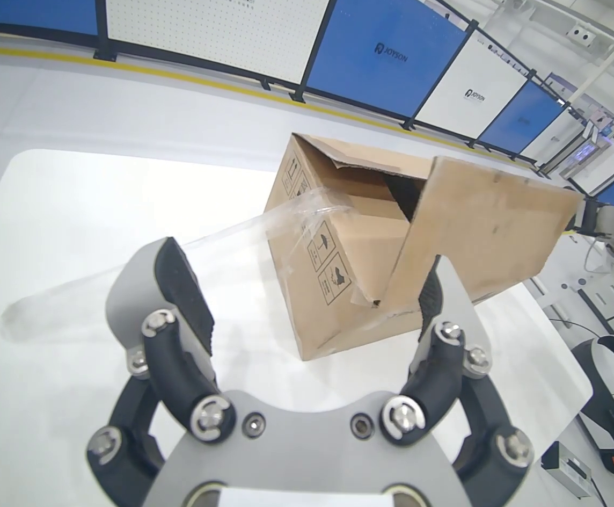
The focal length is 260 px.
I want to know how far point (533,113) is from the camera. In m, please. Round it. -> I'd say 3.35 metres.
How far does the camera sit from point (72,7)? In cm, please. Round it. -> 138 centimetres or so.
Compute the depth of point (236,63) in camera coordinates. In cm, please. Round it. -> The camera is 200 centimetres from point (236,63).
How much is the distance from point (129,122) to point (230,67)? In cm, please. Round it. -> 108 centimetres
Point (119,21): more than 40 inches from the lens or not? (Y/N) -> Y
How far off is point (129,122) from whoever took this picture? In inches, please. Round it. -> Maybe 54 inches.
